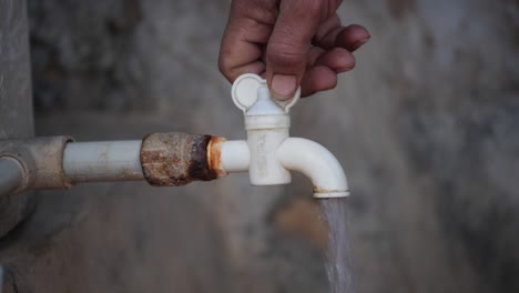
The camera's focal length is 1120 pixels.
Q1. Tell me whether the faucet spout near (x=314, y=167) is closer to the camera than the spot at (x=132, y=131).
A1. yes

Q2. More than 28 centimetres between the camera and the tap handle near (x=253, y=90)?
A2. yes

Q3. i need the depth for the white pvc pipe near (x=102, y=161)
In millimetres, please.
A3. roughly 659 millimetres

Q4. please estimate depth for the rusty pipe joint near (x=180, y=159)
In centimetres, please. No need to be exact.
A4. roughly 65 centimetres

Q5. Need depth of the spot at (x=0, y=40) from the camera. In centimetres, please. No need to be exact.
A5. roughly 71 centimetres

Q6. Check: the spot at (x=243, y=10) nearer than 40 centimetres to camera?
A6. no

